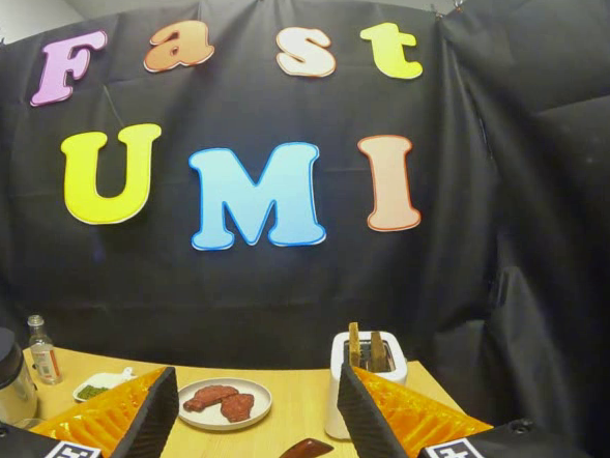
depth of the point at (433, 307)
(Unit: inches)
37.9 inches
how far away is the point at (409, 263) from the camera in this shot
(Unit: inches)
37.5 inches
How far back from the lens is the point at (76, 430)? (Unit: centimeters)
6.6 centimeters
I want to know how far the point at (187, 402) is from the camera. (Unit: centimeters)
56.9 centimeters
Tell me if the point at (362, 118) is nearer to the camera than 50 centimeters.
no
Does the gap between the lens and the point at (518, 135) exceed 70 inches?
no
